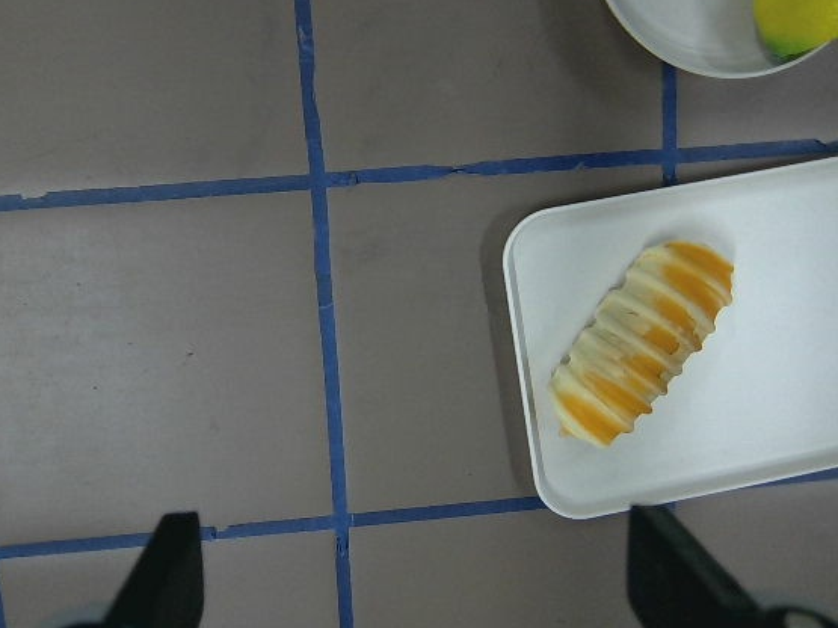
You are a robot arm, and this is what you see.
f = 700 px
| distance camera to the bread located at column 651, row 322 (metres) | 0.441 |
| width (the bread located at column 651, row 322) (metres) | 0.064 |
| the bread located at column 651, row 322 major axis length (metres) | 0.148 |
